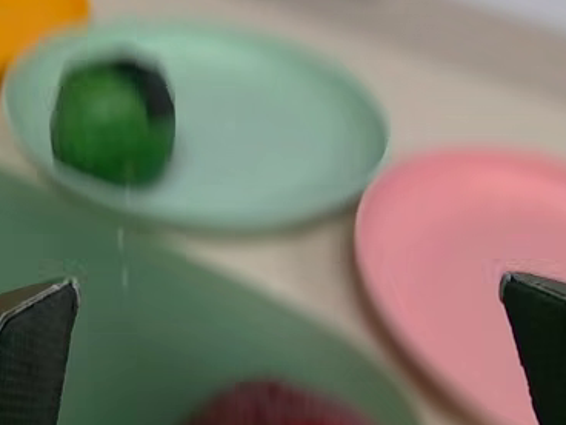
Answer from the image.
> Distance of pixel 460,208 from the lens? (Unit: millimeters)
311 mm
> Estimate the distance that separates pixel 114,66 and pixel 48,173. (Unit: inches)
2.1 in
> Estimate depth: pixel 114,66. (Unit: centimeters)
25.8 cm
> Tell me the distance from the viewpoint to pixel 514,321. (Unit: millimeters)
98 mm
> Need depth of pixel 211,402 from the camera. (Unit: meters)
0.143 m
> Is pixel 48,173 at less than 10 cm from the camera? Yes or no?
no
